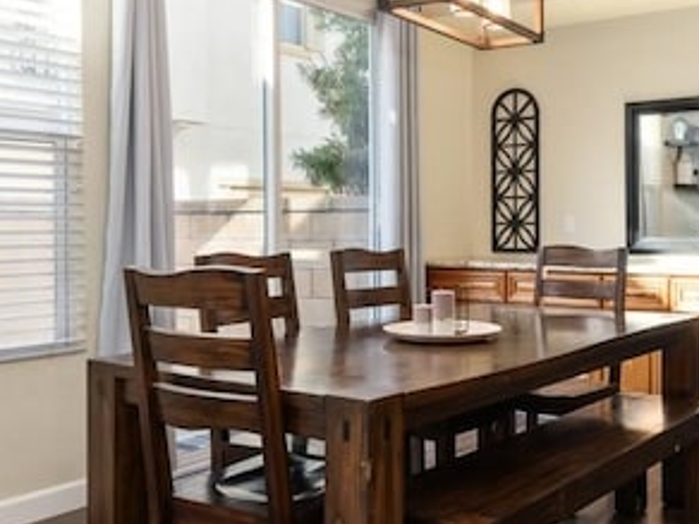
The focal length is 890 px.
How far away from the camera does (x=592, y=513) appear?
11.4ft

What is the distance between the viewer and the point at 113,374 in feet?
8.03

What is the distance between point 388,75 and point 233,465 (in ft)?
9.78

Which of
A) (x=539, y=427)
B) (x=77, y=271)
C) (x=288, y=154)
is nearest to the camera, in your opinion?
(x=539, y=427)

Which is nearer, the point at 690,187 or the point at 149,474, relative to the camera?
the point at 149,474

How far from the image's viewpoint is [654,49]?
5.20m

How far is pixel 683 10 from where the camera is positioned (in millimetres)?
5077

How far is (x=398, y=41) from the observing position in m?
5.12

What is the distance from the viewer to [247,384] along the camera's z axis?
2.21 meters

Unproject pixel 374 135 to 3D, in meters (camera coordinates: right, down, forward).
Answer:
(0.15, -0.74, 5.17)

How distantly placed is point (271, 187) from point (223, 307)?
8.44 feet

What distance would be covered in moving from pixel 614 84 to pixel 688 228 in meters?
1.01

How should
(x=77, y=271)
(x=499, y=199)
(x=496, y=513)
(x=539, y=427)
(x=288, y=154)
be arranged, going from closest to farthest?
1. (x=496, y=513)
2. (x=539, y=427)
3. (x=77, y=271)
4. (x=288, y=154)
5. (x=499, y=199)

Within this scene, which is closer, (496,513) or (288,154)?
(496,513)

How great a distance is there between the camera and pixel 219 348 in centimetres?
212

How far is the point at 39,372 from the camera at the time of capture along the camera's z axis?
3.64 m

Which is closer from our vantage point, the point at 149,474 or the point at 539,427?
the point at 149,474

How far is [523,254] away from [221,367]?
13.0 ft

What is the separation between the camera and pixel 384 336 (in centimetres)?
301

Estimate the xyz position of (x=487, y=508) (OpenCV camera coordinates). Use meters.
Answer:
(0.34, 0.60, 2.18)

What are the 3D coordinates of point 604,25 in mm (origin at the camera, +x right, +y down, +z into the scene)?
(1593, -1480, 5401)

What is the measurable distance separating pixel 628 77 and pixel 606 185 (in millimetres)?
673

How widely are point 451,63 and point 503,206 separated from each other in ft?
3.31
